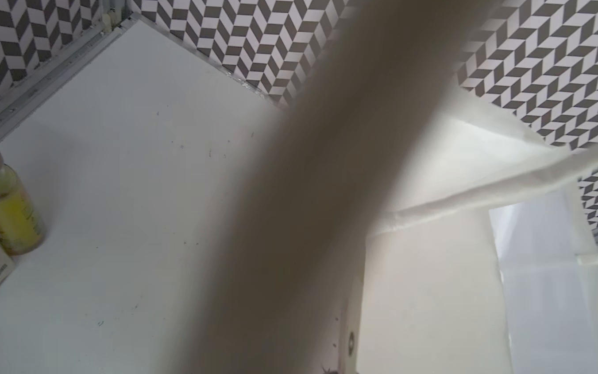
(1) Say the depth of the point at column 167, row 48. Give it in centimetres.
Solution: 57.1 centimetres
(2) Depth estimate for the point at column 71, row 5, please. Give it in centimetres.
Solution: 50.5 centimetres
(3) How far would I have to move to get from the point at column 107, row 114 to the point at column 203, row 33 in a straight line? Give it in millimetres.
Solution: 229 millimetres
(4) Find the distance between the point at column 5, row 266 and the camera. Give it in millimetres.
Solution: 314 millimetres
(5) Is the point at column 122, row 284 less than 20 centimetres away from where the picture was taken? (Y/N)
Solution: N
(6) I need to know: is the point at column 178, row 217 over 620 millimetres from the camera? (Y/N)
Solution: N
